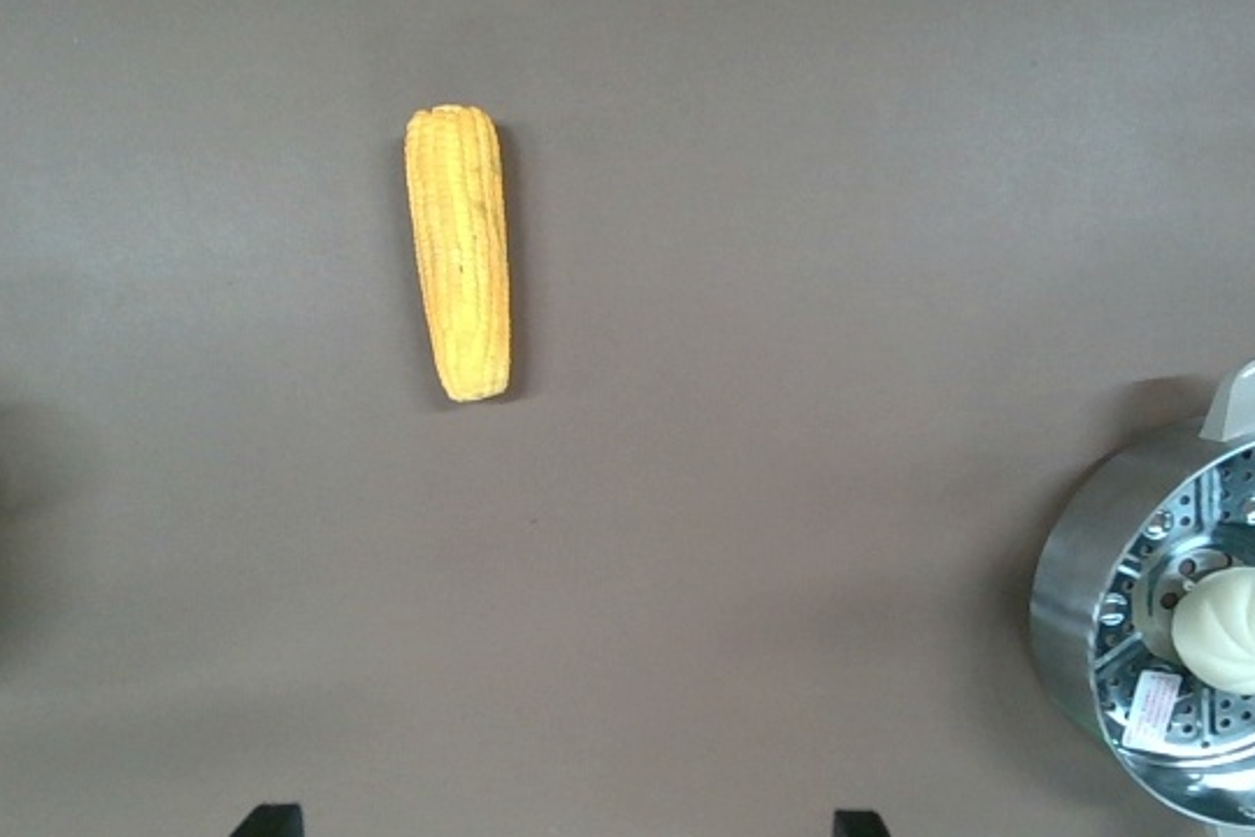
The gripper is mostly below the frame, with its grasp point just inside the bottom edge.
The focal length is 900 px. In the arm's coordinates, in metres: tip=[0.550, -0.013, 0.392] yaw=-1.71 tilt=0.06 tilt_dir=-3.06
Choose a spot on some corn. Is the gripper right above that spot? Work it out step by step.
Corn: pixel (452, 149)
Where the gripper would land: (603, 489)
Gap right in the picture ≈ -0.074 m
Gap up in the picture ≈ 0.189 m
Picture right, in the arm's axes = (cos(yaw), sin(yaw)) = (cos(-1.71), sin(-1.71)) = (-0.139, -0.990)
Picture up, in the arm's axes = (-sin(yaw), cos(yaw)) = (0.990, -0.139)
Move = gap right × picture right + gap up × picture up = -0.074 × (-0.139, -0.990) + 0.189 × (0.990, -0.139) = (0.197, 0.047) m
Goal = tip + move = (0.550, -0.013) + (0.197, 0.047) = (0.747, 0.034) m
Length of the move = √(0.197² + 0.047²) = 0.203 m
Lined up (within 0.02 m)? 0.203 ≥ 0.02, so no
